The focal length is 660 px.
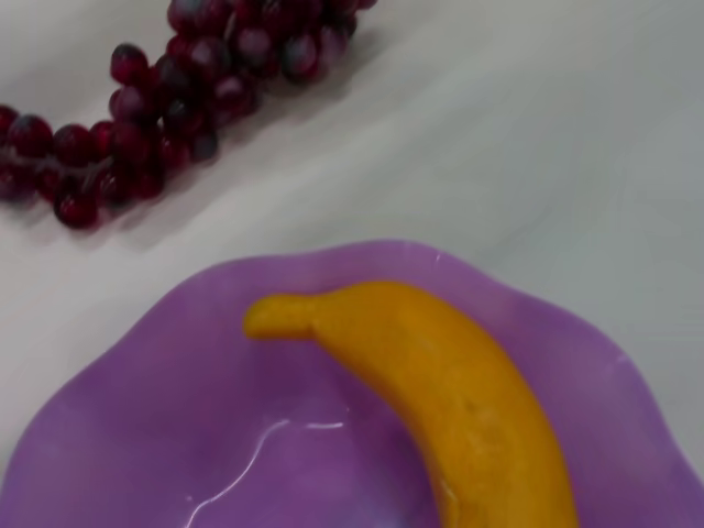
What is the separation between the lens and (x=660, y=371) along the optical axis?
26.7 cm

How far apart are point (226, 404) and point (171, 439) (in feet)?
0.073

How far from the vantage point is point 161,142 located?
0.306 meters

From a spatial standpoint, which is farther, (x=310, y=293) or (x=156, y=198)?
(x=156, y=198)

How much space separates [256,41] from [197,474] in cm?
18.7

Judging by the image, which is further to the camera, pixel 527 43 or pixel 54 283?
pixel 527 43

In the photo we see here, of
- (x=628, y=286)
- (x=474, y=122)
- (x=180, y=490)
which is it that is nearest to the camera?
(x=180, y=490)

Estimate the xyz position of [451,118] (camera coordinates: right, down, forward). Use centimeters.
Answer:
(4.7, -7.5, 33.8)

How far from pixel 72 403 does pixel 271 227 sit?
12.2 centimetres

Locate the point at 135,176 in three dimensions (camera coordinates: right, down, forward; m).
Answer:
(-0.102, -0.041, 0.305)

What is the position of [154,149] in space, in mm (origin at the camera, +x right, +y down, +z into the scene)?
(-93, -53, 306)

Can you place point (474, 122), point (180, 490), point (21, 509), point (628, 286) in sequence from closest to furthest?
point (21, 509), point (180, 490), point (628, 286), point (474, 122)

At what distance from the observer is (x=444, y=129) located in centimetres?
33.5

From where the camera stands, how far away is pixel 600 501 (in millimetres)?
201

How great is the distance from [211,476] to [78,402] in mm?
57

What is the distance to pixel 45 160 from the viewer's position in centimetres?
31.2

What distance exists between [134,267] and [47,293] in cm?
3.8

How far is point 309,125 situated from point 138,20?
0.131 meters

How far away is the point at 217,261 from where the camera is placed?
0.300 m

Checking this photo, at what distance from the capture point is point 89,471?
0.719 feet

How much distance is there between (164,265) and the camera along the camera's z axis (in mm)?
299

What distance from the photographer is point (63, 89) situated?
1.178ft

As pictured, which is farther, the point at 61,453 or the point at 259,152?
the point at 259,152
